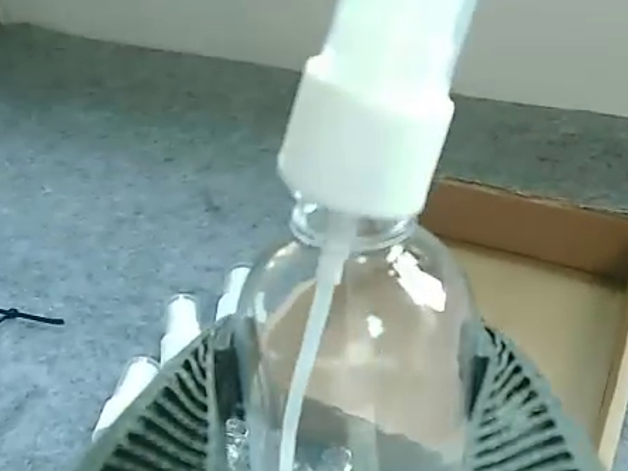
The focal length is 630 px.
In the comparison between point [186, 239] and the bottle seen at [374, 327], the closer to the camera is the bottle seen at [374, 327].
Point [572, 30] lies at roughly 41.9 centimeters from the camera.
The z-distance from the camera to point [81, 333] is 35.2 centimeters.
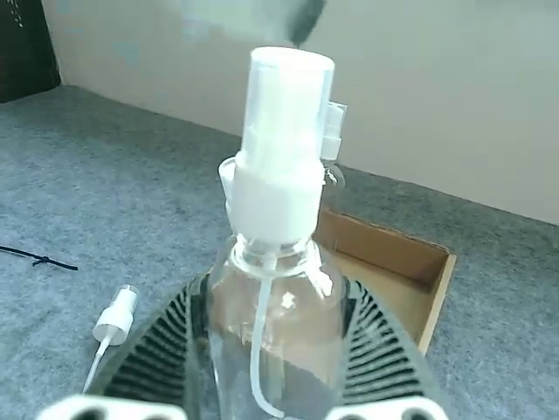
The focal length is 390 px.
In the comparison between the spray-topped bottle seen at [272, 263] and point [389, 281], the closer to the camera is the spray-topped bottle seen at [272, 263].
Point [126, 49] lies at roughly 59.3 centimeters from the camera.
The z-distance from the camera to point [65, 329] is 28.5 centimeters.
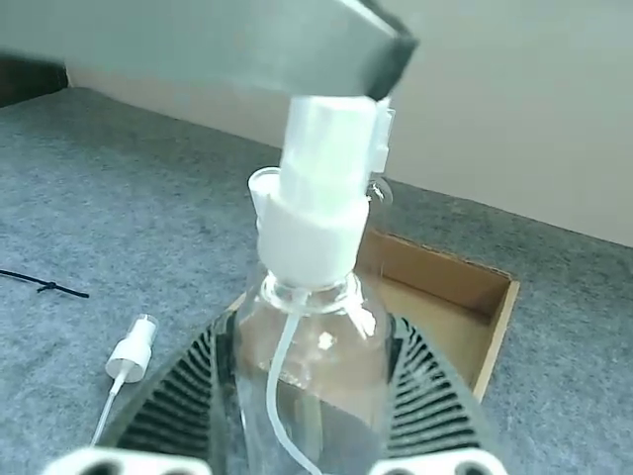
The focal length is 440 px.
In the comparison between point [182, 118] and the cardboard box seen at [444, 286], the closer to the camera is the cardboard box seen at [444, 286].
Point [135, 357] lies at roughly 26.7 centimeters from the camera.
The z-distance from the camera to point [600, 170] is 40.6 centimeters.
